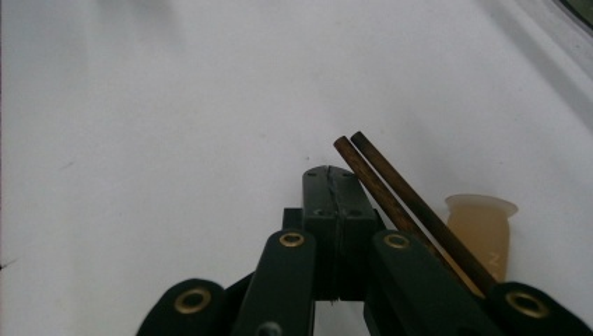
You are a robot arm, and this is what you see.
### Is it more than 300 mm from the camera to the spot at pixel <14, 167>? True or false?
False

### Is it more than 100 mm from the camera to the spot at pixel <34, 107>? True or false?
True

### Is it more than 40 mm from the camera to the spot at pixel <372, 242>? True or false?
True

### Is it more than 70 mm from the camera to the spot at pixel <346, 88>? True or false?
True

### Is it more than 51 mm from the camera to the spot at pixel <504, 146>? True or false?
True

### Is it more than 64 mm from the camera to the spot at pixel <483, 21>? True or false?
True

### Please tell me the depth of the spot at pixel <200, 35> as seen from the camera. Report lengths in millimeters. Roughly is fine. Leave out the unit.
155

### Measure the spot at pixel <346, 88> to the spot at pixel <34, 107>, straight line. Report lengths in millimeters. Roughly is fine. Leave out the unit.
152

